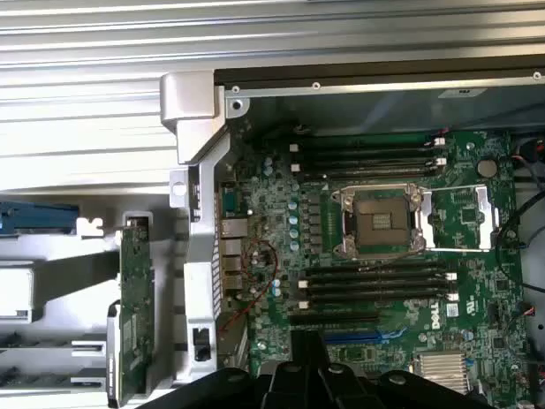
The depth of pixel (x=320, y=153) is 36cm.
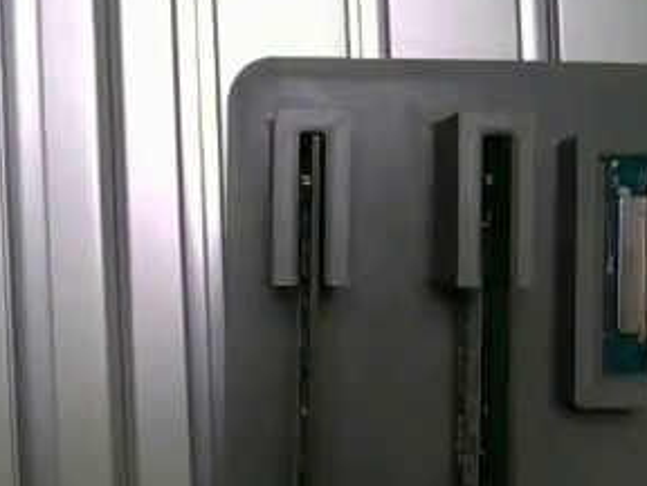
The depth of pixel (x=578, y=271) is 19cm.
